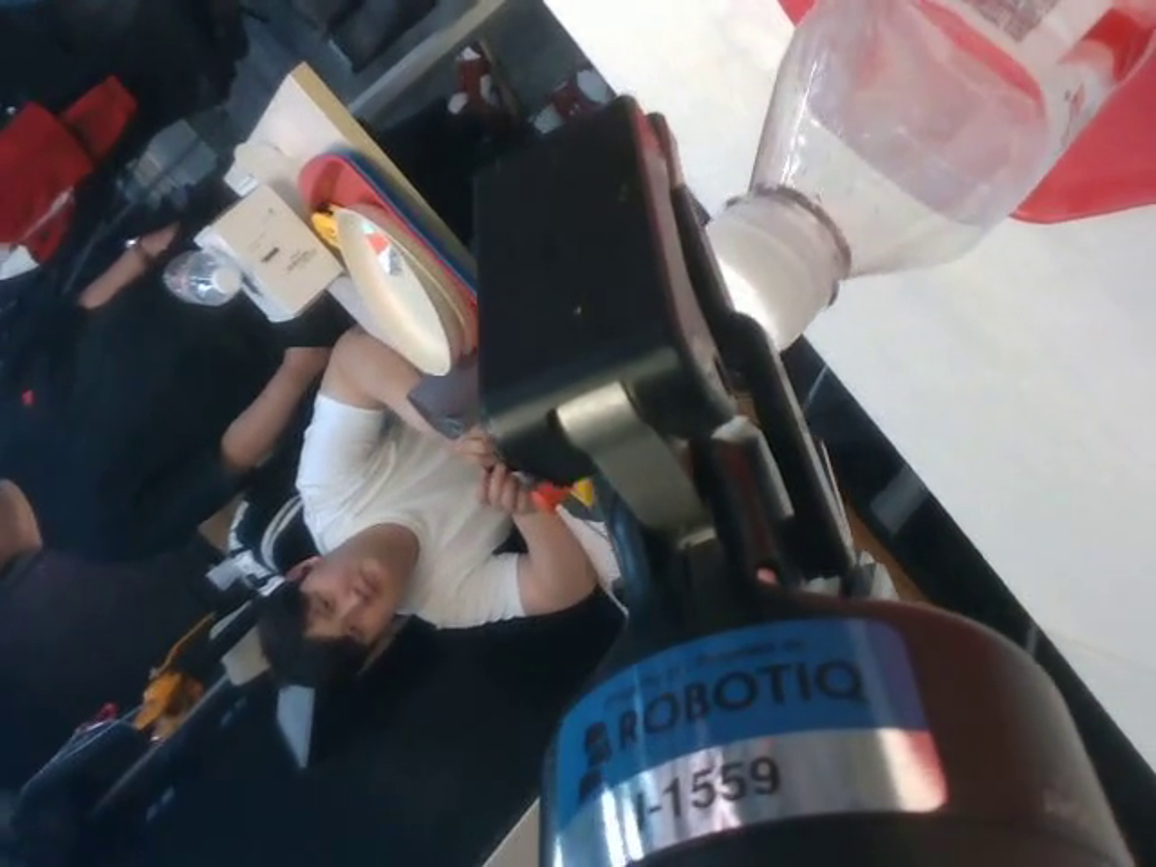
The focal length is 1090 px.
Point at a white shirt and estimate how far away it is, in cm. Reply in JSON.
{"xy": [371, 470], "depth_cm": 192.7}
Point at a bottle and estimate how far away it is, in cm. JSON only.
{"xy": [922, 116], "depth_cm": 24.8}
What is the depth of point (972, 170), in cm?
25.4
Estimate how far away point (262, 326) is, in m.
2.152
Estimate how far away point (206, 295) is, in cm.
138.3
